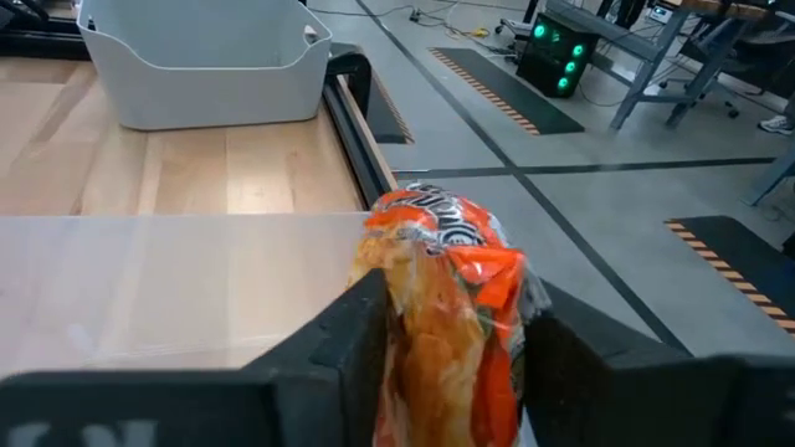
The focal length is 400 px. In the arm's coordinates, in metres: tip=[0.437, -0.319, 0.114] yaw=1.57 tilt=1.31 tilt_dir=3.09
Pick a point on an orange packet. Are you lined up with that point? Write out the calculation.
Orange packet: at (446, 292)
Going straight down, the gripper lands at: (435, 291)
Error right in the image: about -0.004 m
Error up in the image: about -0.019 m
Image right, in the arm's axes = (cos(yaw), sin(yaw)) = (cos(1.57), sin(1.57)) = (0.001, 1.000)
Image up, in the arm's axes = (-sin(yaw), cos(yaw)) = (-1.000, 0.001)
Move = error right * image right + error up * image up = -0.004 * (0.001, 1.000) + (-0.019) * (-1.000, 0.001) = (0.019, -0.004) m
New position = tip + move = (0.437, -0.319) + (0.019, -0.004) = (0.456, -0.323) m
Length of the move = sqrt(0.019^2 + (-0.004)^2) = 0.019 m
Lined up (within 0.02 m)? 0.019 < 0.02, so yes
